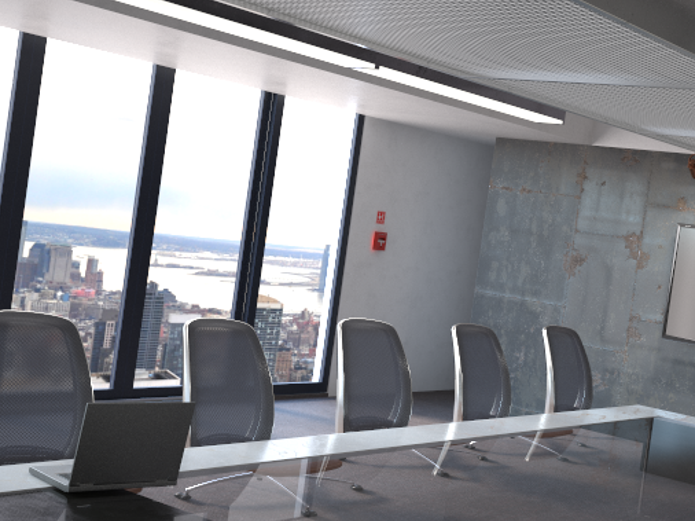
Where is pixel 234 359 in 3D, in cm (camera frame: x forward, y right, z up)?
(512, -46, -41)

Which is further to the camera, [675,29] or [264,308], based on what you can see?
[264,308]

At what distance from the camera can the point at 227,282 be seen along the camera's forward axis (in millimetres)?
10077

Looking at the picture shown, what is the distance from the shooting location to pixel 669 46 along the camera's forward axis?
348 centimetres

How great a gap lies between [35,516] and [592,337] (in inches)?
295

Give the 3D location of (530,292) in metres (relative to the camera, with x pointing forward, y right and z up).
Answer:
(10.74, 1.63, -0.28)

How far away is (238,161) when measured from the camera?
9.98 meters

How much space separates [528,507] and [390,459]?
0.72m

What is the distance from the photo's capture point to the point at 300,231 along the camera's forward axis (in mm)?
10567

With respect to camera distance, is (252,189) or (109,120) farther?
(252,189)

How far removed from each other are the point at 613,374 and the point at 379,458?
581 centimetres

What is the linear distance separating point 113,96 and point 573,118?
377cm

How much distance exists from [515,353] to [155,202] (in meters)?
3.51

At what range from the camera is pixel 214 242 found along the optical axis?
9912mm

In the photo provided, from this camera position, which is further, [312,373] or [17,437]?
[312,373]

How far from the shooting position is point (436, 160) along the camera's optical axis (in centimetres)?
1186

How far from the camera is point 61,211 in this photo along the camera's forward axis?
345 inches

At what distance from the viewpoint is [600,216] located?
33.9 ft

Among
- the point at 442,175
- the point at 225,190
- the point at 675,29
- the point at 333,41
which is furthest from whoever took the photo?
the point at 442,175

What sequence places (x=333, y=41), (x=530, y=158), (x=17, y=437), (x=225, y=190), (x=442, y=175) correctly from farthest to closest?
(x=442, y=175), (x=530, y=158), (x=225, y=190), (x=333, y=41), (x=17, y=437)

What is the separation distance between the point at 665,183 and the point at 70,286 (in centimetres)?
480

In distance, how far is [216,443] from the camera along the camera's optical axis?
5013 mm

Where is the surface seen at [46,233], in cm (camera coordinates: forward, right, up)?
(869, -208, 19)
